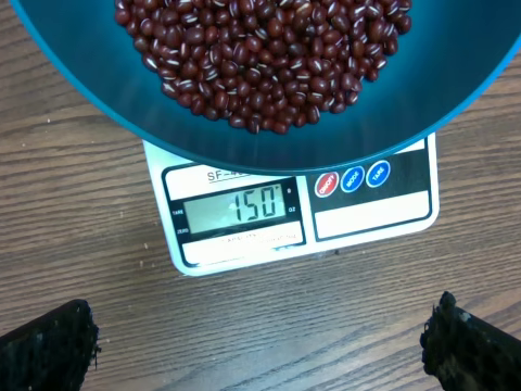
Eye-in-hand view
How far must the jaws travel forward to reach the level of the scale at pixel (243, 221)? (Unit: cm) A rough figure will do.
9 cm
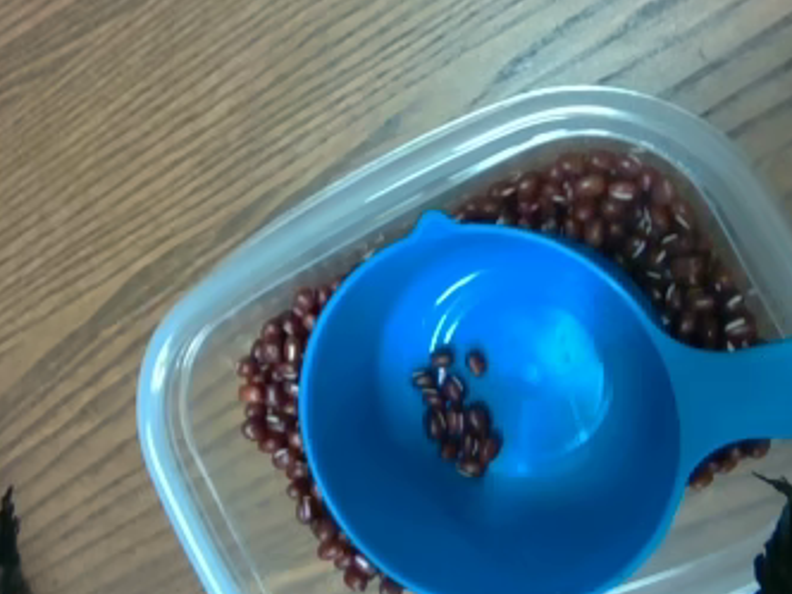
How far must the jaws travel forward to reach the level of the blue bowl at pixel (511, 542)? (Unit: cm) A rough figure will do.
7 cm
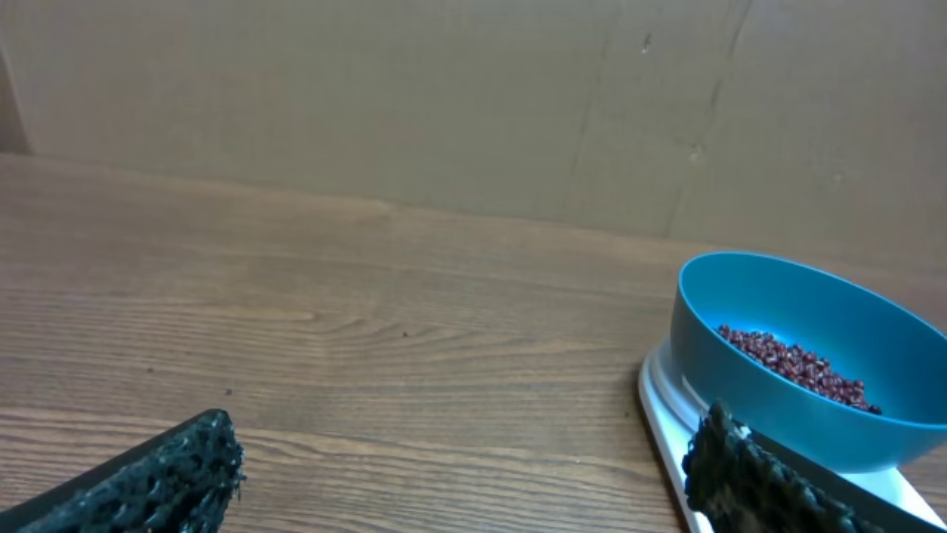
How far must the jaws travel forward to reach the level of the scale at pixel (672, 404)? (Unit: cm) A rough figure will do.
17 cm
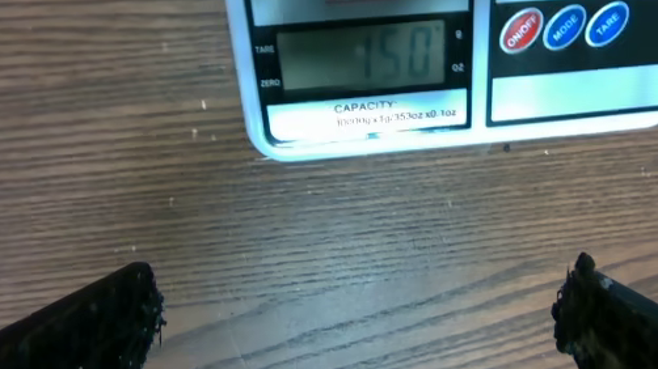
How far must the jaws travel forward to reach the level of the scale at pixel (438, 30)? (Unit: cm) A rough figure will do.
6 cm
